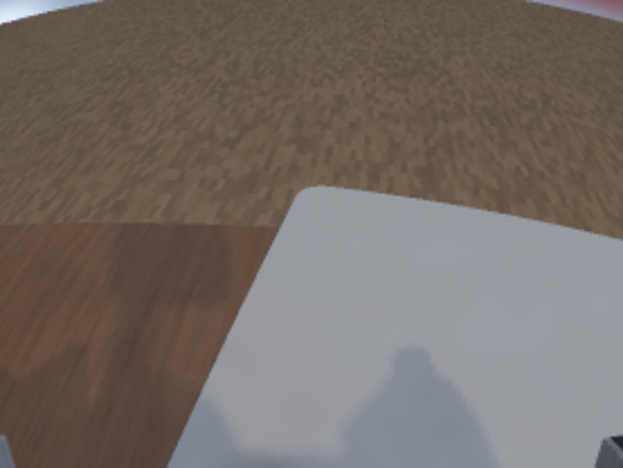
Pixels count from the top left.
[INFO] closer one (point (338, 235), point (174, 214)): point (338, 235)
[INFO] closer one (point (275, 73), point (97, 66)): point (275, 73)
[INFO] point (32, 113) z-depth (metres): 2.07
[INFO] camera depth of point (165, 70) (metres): 2.30
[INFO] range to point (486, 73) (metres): 2.21
